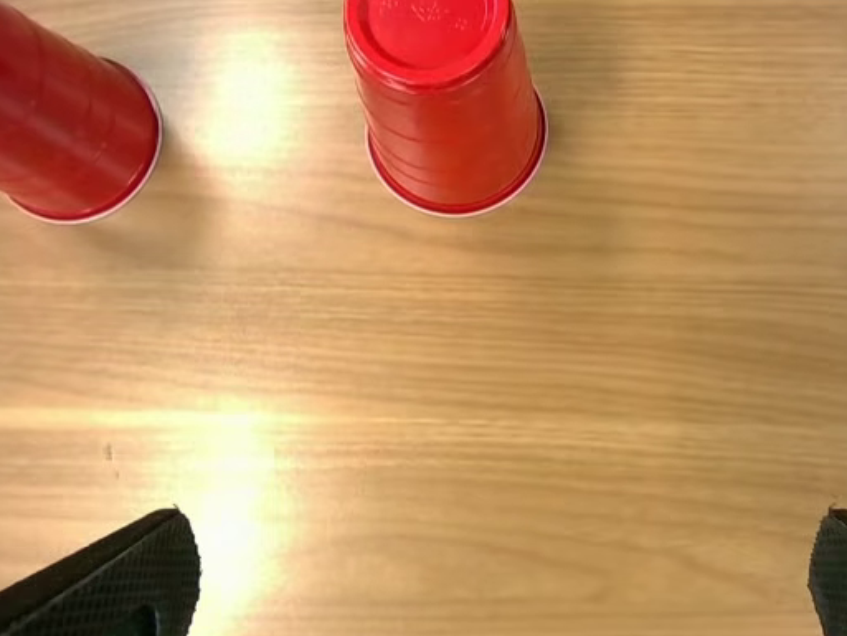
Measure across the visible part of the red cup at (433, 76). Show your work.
Physical size ≈ 6.9 cm
Edges: (361, 98), (524, 50)
Apparent size = √((524 − 361)² + (98 − 50)²) = 170 px
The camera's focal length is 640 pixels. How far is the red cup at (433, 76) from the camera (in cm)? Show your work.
Distance = focal length × physical size / apparent size = 640 × 6.9 / 170 = 26.0 cm
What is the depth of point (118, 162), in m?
0.330
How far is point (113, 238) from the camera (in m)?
0.343
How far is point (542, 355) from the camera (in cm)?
33.0
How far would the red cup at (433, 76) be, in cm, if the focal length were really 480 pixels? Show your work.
Distance = focal length × physical size / apparent size = 480 × 6.9 / 170 = 19.5 cm
